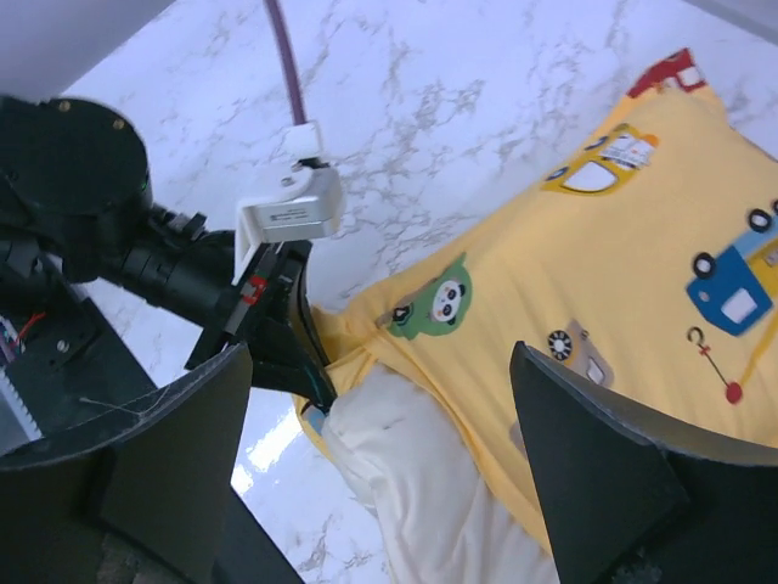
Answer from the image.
Should a stitched panorama frame go on the left or right edge to reveal more space on the pillowcase at pixel (584, 280)'s side of the gripper?
=> right
Left or right: which direction should I push the pillowcase at pixel (584, 280) to widen its gap from the photo's centre line?
=> right
